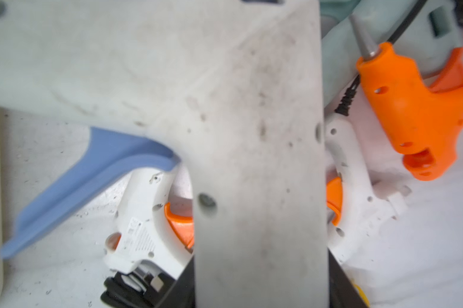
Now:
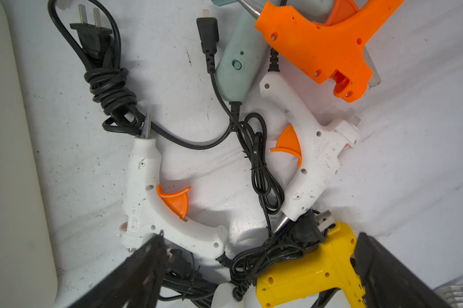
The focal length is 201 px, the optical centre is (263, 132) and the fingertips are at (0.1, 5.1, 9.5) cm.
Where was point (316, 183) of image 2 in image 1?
[349, 249]
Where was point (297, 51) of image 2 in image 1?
[399, 116]
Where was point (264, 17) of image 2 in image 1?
[381, 65]
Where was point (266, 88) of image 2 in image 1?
[332, 134]
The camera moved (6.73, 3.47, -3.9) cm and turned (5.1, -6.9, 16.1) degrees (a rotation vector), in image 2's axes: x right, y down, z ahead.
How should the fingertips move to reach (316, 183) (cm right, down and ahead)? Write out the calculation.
Same point in image 1: (349, 249)
Lens distortion: small
With the camera's turn undone = (349, 249) rotated by (-5.1, 6.9, -16.1) degrees = (422, 247)
Shift in x = 422 - 316 = 106 px
Pixels from centre = 422 - 263 = 159 px
Depth = (focal length × move right - pixels from centre × move ahead) / shift = (201 × 6.73 - 159 × (-3.9)) / 106 = (1352.73 - (-620.1)) / 106 = 1972.83 / 106 = 18.6 cm
Right of the camera ≈ 4.9 cm
Down from the camera ≈ 4.4 cm
Offset = (right, down, depth) - fingertips = (4.9, 4.4, 18.6) - (0.1, 5.1, 9.5) = (4.8, -0.7, 9.1) cm
Between the fingers? no
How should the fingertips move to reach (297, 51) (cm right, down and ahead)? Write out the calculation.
Same point in image 1: (399, 116)
Lens distortion: small
With the camera's turn undone = (399, 116) rotated by (-5.1, 6.9, -16.1) degrees = (427, 89)
Shift in x = 427 - 297 = 130 px
Pixels from centre = 427 - 263 = 164 px
Depth = (focal length × move right - pixels from centre × move ahead) / shift = (201 × 6.73 - 164 × (-3.9)) / 130 = (1352.73 - (-639.6)) / 130 = 1992.33 / 130 = 15.3 cm
Right of the camera ≈ 2.6 cm
Down from the camera ≈ -5.8 cm
Offset = (right, down, depth) - fingertips = (2.6, -5.8, 15.3) - (0.1, 5.1, 9.5) = (2.5, -10.9, 5.8) cm
Between the fingers? no
